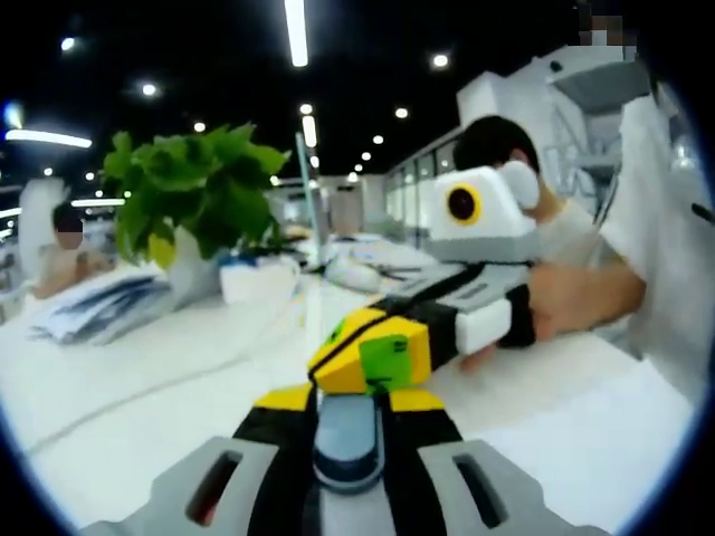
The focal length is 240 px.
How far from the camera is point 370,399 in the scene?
0.290 ft

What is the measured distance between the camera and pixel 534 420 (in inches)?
3.37

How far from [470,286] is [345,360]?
80mm

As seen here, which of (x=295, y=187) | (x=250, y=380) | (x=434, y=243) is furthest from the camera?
(x=295, y=187)

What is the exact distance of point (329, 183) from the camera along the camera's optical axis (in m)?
6.120

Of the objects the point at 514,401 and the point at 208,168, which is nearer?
the point at 514,401

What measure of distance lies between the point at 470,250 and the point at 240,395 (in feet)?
0.593

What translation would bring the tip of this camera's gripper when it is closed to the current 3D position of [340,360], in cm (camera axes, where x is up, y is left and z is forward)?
(1.6, 0.4, -3.2)

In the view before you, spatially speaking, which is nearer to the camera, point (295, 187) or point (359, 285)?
point (359, 285)

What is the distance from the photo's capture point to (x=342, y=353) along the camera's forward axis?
0.315 feet

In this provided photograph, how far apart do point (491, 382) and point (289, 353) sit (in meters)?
0.151

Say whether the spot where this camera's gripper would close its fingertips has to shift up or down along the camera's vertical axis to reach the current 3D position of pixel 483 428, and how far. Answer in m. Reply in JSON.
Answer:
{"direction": "down", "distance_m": 0.029}

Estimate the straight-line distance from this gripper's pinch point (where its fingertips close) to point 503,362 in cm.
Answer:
11.7

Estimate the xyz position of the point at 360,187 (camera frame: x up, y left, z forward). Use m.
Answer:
(2.437, -0.121, 6.177)

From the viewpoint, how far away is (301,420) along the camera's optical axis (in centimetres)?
7.5

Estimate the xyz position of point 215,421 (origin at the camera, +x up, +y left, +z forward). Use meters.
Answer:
(-0.082, 0.079, 0.098)

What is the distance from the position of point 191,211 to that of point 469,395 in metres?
0.326

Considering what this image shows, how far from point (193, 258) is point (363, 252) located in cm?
38.1

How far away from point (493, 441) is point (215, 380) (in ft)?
0.575

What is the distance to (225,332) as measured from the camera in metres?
0.208

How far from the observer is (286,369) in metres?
0.156

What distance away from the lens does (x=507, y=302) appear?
0.101 m

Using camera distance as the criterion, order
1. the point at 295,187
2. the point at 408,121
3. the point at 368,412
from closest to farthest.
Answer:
1. the point at 368,412
2. the point at 408,121
3. the point at 295,187

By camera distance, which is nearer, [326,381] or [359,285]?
[326,381]

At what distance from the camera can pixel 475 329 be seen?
0.095 m

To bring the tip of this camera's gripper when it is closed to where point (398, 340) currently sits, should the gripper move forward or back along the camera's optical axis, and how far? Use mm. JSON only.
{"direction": "back", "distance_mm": 36}

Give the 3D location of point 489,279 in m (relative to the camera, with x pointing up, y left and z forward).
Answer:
(-0.002, -0.078, 0.123)
